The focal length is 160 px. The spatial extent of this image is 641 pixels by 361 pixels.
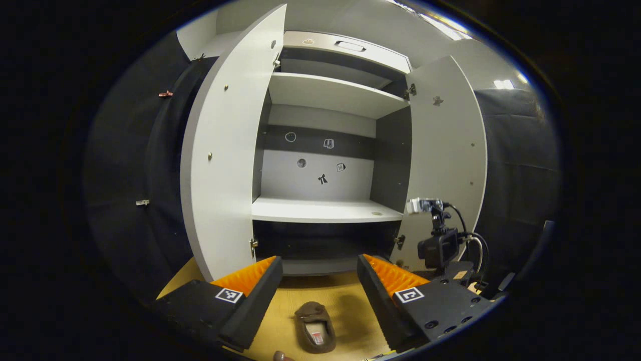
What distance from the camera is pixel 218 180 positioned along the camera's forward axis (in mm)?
179

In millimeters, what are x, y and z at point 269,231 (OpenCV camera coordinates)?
(-222, 238, 644)

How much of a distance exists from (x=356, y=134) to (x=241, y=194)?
0.57 metres

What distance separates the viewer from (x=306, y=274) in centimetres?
39.5

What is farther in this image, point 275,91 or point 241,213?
point 275,91

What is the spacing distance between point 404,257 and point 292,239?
16.87 inches

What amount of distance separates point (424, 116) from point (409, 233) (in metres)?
0.41

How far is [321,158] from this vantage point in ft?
2.17

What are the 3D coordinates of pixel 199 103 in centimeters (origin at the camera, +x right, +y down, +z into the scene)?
(-11.9, -8.9, 10.5)

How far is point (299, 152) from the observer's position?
64.1 cm

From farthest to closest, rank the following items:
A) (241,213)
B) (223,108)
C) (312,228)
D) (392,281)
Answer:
(312,228) > (241,213) > (223,108) > (392,281)

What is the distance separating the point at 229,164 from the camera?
21.4 cm

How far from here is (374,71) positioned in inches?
18.27

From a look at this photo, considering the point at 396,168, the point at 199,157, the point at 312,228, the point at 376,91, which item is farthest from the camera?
the point at 312,228

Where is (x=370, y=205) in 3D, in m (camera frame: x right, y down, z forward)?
(0.195, 0.100, 0.596)

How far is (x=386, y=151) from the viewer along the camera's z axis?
607 mm

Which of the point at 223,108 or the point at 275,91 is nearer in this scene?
the point at 223,108

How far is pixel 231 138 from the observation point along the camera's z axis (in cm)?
20.4

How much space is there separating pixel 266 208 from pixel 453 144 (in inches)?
21.34

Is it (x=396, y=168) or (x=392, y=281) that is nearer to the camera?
(x=392, y=281)

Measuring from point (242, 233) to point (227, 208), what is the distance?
0.10m

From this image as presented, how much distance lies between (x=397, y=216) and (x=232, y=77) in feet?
1.82

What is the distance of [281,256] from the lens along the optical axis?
47.0cm
